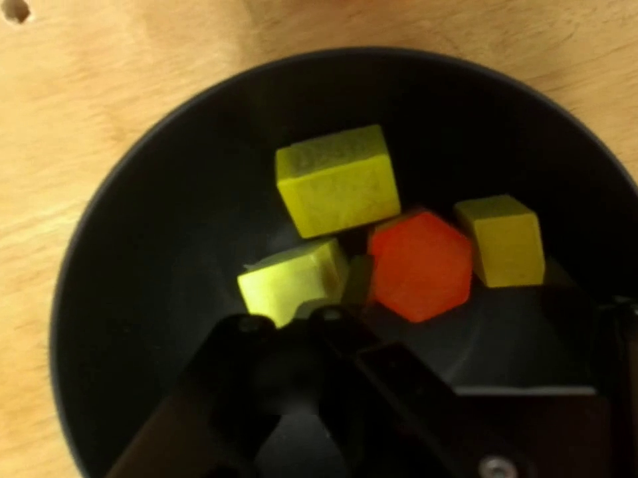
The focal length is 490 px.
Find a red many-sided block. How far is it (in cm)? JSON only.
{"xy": [420, 249], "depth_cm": 16.2}
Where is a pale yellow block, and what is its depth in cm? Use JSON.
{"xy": [497, 220], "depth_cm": 15.9}
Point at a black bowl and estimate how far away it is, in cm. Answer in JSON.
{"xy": [183, 221], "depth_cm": 16.2}
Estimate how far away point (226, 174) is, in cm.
16.2
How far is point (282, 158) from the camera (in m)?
0.161
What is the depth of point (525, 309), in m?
0.186
